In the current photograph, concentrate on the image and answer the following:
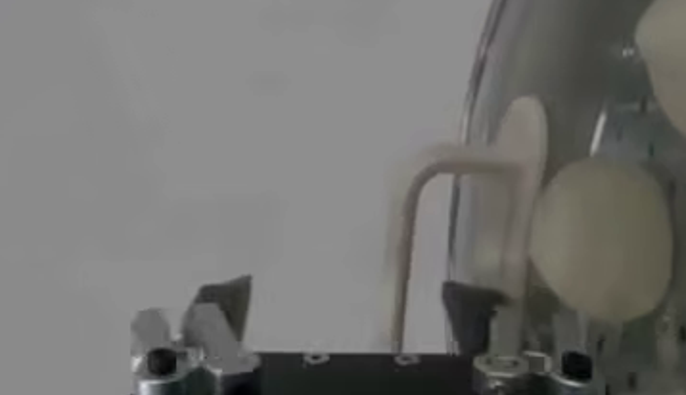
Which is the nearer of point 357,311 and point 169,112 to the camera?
point 169,112

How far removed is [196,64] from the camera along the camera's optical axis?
19.45 inches

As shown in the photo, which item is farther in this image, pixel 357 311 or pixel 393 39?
pixel 357 311

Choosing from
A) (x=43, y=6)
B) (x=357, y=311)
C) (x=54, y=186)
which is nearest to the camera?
(x=43, y=6)

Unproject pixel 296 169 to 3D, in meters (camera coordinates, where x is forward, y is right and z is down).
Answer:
(0.533, -0.040, -0.024)

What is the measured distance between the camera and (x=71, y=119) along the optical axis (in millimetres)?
498

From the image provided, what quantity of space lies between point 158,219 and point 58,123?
0.370 ft

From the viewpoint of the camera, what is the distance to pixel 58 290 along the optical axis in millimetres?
547

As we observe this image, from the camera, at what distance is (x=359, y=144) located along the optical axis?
1.746 feet

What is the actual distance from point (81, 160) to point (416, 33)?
294mm

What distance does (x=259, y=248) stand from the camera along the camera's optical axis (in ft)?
1.813

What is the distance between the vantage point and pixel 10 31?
472 millimetres

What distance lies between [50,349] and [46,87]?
0.779 ft

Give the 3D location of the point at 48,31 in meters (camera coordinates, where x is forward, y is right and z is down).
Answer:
(0.473, -0.230, -0.129)

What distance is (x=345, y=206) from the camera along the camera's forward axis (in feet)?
1.800

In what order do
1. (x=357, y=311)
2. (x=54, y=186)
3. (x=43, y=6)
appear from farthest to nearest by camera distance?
(x=357, y=311) > (x=54, y=186) > (x=43, y=6)

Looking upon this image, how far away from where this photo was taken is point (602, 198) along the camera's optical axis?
0.963ft

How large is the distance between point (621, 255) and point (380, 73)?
0.921 ft

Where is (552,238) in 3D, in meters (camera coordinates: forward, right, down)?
(0.301, 0.098, 0.019)

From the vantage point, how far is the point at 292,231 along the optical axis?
0.551m

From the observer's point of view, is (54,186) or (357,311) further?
(357,311)

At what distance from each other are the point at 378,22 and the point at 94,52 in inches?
8.92

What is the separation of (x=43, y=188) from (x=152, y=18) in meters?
0.170
